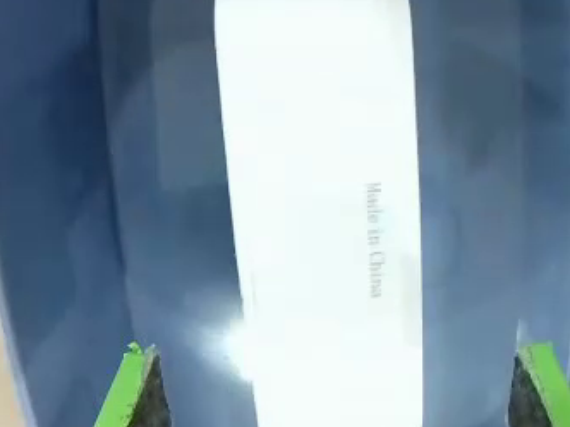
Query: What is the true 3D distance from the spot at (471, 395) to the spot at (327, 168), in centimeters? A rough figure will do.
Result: 15 cm
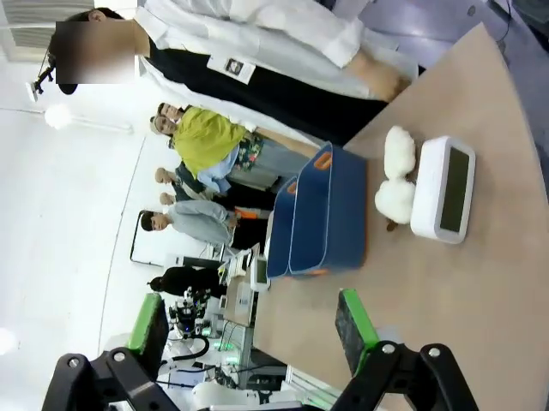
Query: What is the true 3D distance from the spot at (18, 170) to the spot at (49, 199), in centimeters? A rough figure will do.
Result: 82 cm
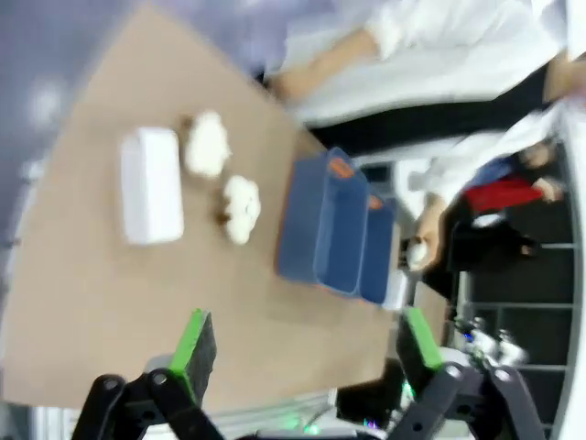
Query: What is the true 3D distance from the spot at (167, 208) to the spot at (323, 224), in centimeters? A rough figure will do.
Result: 46 cm
